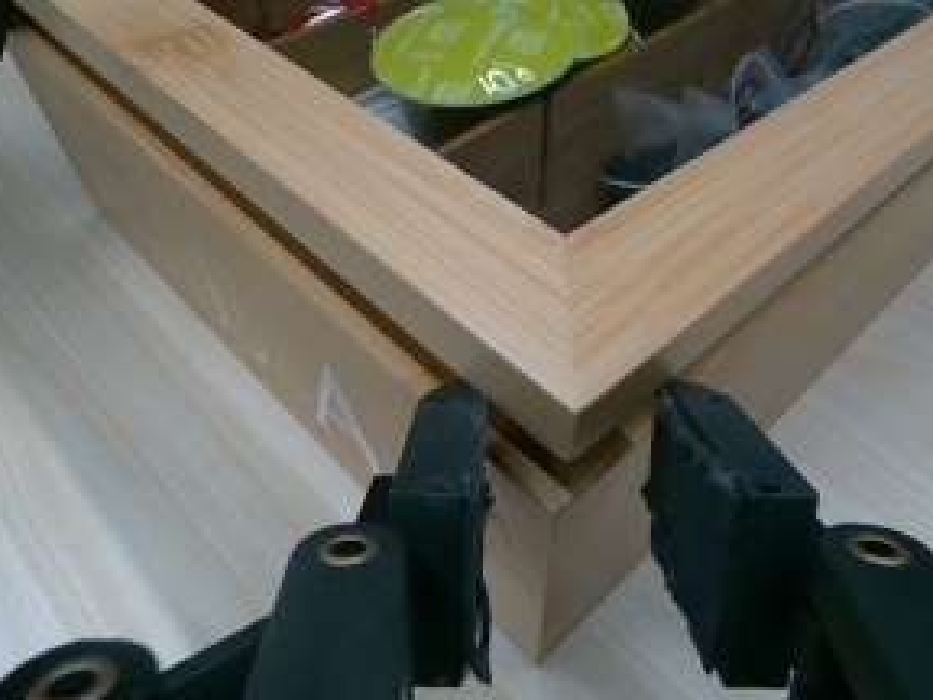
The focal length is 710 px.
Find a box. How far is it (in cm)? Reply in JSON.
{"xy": [390, 267], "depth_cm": 9.4}
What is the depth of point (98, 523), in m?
0.182
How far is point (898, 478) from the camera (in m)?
0.192
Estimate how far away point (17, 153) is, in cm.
28.4
